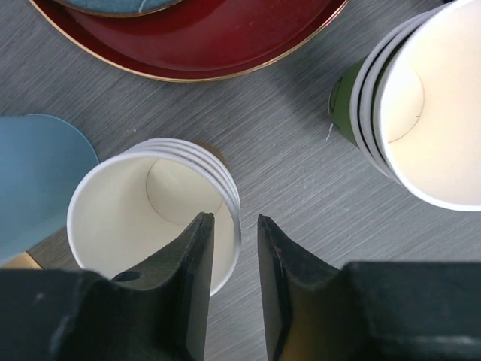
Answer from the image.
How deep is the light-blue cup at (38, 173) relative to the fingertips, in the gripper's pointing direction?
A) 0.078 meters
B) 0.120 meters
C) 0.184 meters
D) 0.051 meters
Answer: D)
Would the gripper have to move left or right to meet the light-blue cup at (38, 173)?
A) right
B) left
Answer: B)
